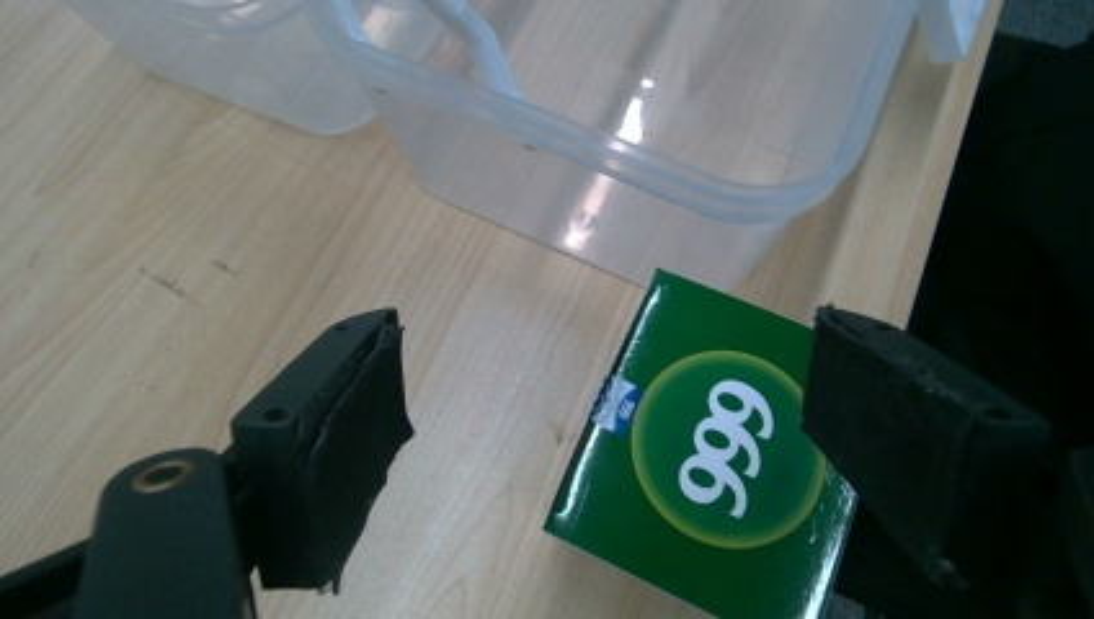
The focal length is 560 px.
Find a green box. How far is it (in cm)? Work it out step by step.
Location: (705, 499)
Endpoints: (597, 400), (853, 510)
Apparent span = sqrt((853 - 597)^2 + (510 - 400)^2) = 279 px
Actual span ≈ 7.3 cm
Depth = focal length * actual span / apparent span = 560 * 7.3 / 279 = 14.7 cm
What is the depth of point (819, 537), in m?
0.15
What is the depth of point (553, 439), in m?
0.23
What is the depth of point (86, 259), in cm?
26.7
